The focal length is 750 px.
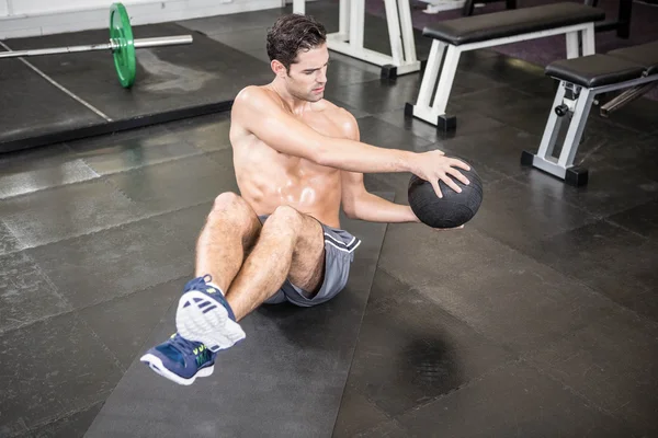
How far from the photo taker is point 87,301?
265 cm

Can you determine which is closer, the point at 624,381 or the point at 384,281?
the point at 624,381

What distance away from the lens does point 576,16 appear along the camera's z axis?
4.59 metres

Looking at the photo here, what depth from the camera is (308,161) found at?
92.1 inches

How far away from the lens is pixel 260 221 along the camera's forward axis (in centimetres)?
229

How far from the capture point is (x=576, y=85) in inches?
145

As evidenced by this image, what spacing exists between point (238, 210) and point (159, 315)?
2.07 feet

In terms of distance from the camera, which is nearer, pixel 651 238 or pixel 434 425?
pixel 434 425

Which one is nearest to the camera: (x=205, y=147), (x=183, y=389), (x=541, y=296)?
(x=183, y=389)

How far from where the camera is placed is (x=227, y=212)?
2127 mm

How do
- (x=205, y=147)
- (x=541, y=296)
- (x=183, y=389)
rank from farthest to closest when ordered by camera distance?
(x=205, y=147) → (x=541, y=296) → (x=183, y=389)

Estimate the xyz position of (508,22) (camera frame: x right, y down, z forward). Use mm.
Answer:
(1043, -1145, 4391)

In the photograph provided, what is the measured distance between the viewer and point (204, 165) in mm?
3838

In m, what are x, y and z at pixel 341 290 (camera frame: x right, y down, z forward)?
(0.04, 0.24, 2.52)

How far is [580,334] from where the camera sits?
8.36ft

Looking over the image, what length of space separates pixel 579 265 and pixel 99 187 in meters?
2.18

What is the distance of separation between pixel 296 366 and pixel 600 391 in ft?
3.02

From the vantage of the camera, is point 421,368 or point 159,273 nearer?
point 421,368

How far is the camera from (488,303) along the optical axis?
2715 mm

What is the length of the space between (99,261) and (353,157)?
1.33m

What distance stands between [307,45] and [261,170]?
42 centimetres

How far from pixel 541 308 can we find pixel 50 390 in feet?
5.43

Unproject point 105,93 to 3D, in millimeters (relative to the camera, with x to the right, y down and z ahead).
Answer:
(-1347, -758, 4555)
